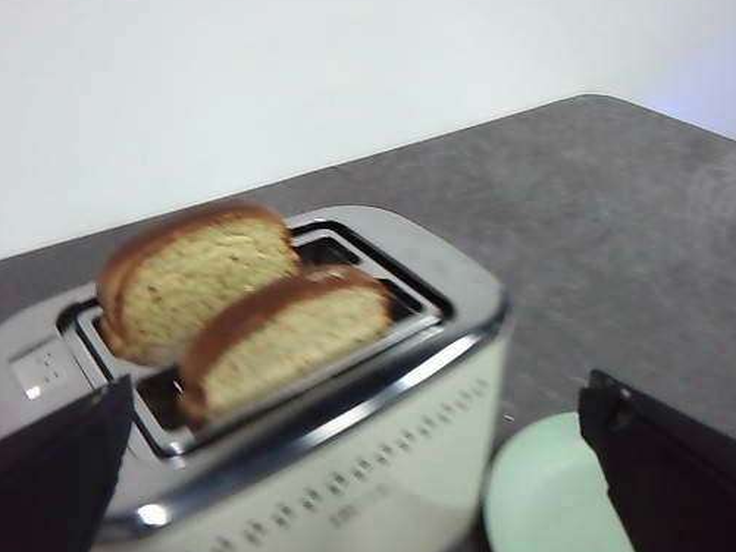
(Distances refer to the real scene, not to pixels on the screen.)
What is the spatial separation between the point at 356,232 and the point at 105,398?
294 mm

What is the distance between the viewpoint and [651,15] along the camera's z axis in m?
1.179

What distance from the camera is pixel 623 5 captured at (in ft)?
3.665

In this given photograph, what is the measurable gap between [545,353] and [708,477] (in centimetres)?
51.8

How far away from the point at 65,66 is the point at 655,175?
732mm

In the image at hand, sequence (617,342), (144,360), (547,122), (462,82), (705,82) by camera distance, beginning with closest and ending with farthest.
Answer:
(144,360) → (617,342) → (462,82) → (547,122) → (705,82)

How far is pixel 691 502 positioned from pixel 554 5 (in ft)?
3.449

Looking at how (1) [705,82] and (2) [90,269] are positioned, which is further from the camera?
(1) [705,82]

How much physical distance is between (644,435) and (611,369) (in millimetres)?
501

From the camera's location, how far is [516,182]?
2.891ft

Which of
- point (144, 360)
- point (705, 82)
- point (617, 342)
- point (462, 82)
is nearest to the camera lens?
point (144, 360)

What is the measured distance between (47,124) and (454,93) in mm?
566

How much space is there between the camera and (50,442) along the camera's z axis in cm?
10.1

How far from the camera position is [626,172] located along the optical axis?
90.9 cm

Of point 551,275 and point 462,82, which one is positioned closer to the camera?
point 551,275

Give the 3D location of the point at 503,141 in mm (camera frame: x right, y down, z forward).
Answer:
(202, -201, 995)

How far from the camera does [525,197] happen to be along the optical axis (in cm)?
84.9

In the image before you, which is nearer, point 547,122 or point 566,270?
point 566,270

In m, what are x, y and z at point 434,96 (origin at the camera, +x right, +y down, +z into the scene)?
(0.096, -0.263, 0.970)

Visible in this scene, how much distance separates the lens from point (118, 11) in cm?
66.3

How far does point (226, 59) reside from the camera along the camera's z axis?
29.74 inches

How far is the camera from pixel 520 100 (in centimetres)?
108.6

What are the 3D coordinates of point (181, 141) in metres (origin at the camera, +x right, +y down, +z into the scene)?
(-0.217, -0.157, 0.773)
